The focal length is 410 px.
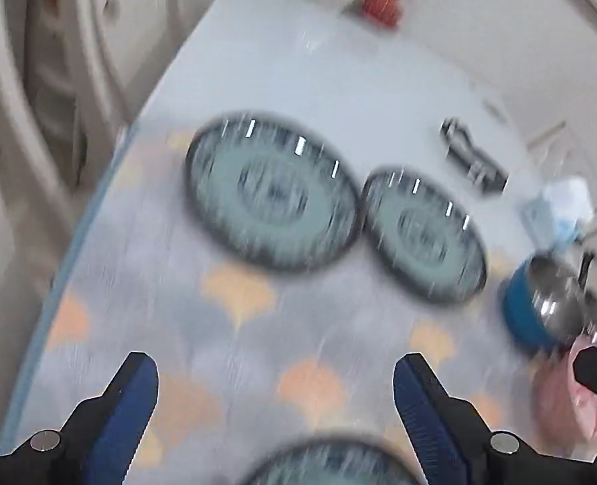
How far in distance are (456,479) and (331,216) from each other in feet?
1.09

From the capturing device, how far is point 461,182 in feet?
1.98

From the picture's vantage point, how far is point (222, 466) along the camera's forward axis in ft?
0.76

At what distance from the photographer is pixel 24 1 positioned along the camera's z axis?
2.559ft

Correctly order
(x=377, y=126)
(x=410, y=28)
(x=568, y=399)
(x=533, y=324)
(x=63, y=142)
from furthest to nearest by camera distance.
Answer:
(x=63, y=142)
(x=410, y=28)
(x=377, y=126)
(x=533, y=324)
(x=568, y=399)

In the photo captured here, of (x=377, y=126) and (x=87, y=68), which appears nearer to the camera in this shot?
(x=87, y=68)

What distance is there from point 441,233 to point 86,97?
0.46m

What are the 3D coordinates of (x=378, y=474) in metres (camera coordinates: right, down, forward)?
(0.060, 0.167, 0.260)

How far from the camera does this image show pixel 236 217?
34.7 cm

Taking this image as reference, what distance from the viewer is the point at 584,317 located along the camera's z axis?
0.43m

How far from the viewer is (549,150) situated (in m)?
0.93

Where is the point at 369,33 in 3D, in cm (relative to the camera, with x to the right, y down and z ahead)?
(16.3, -46.7, 82.7)

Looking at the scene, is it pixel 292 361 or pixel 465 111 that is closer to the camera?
pixel 292 361

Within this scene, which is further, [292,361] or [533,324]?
[533,324]

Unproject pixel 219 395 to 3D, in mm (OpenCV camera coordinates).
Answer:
(-52, 102, 256)

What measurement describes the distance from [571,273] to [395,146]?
0.30 meters

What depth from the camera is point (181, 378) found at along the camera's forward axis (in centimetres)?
25.1

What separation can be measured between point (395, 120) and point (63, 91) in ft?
2.67

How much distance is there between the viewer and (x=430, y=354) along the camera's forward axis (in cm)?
36.2

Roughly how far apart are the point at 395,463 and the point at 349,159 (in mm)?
346

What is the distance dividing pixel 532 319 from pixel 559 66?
0.96 metres

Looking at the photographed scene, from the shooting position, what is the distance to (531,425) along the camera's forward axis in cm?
37.5

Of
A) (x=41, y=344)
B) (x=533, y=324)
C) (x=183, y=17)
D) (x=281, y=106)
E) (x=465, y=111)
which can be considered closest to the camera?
(x=41, y=344)
